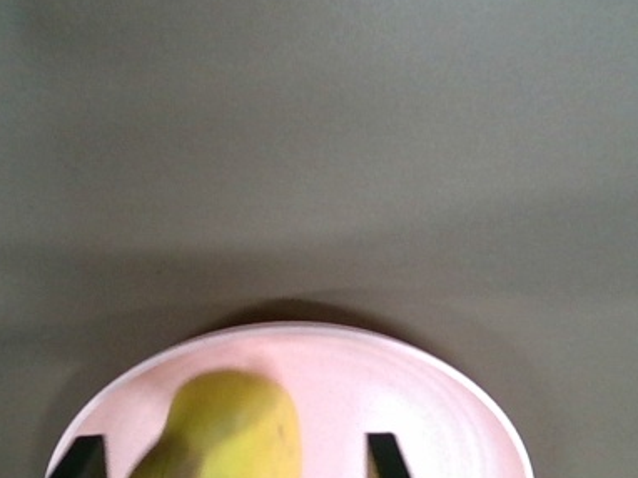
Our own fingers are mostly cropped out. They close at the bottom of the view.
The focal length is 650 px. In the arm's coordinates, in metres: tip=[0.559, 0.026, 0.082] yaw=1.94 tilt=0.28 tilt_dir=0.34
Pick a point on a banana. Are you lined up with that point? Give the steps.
Banana: pixel (229, 442)
Where the gripper would land: (242, 401)
Error right in the image ≈ -0.003 m
Error up in the image ≈ -0.006 m
Image right, in the arm's axes = (cos(yaw), sin(yaw)) = (cos(1.94), sin(1.94)) = (-0.361, 0.933)
Image up, in the arm's axes = (-sin(yaw), cos(yaw)) = (-0.933, -0.361)
Move = error right × image right + error up × image up = -0.003 × (-0.361, 0.933) + (-0.006) × (-0.933, -0.361) = (0.007, -0.001) m
New position = tip + move = (0.559, 0.026) + (0.007, -0.001) = (0.566, 0.025) m
Length of the move = √(0.007² + (-0.001)²) = 0.007 m
Lined up (within 0.02 m)? 0.007 < 0.02, so yes
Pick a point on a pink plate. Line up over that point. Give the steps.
Pink plate: pixel (354, 383)
Where the gripper would land: (242, 401)
Error right in the image ≈ 0.039 m
Error up in the image ≈ -0.029 m (measured parallel to the ground, though from here the point appears above the landing spot)
Image right, in the arm's axes = (cos(yaw), sin(yaw)) = (cos(1.94), sin(1.94)) = (-0.361, 0.933)
Image up, in the arm's axes = (-sin(yaw), cos(yaw)) = (-0.933, -0.361)
Move = error right × image right + error up × image up = 0.039 × (-0.361, 0.933) + (-0.029) × (-0.933, -0.361) = (0.013, 0.047) m
New position = tip + move = (0.559, 0.026) + (0.013, 0.047) = (0.572, 0.073) m
Length of the move = √(0.013² + 0.047²) = 0.049 m
Lined up before the move (within 0.02 m)? 0.049 ≥ 0.02, so no
